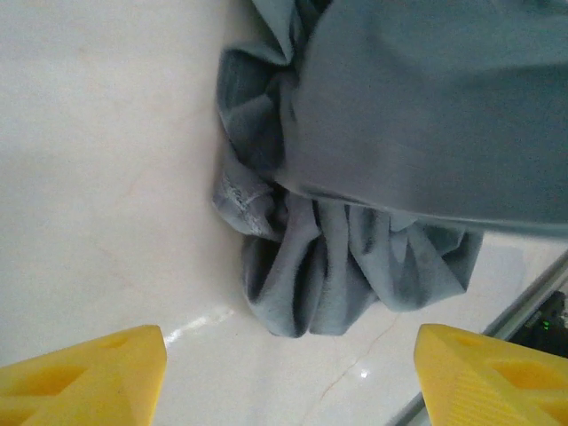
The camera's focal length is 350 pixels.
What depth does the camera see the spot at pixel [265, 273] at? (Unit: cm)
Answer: Roughly 17.1 cm.
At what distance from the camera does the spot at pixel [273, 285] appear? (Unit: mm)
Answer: Roughly 151 mm.
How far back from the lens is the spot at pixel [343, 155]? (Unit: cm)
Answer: Roughly 13.8 cm.
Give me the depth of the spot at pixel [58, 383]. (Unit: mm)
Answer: Roughly 73 mm.
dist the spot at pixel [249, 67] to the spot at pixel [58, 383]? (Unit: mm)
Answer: Roughly 147 mm.
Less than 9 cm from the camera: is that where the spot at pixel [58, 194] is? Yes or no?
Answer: No.
